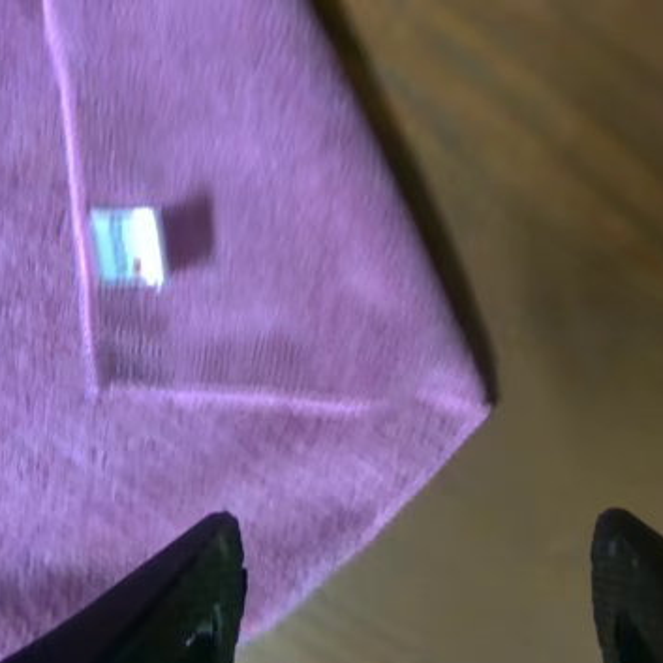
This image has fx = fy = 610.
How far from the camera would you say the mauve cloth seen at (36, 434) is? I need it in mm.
The mauve cloth seen at (36, 434) sits about 203 millimeters away.
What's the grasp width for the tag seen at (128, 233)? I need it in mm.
Roughly 22 millimeters.
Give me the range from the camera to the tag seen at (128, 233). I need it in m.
I'd estimate 0.190 meters.
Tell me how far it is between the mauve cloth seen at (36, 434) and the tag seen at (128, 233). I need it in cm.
Approximately 7.6 centimeters.
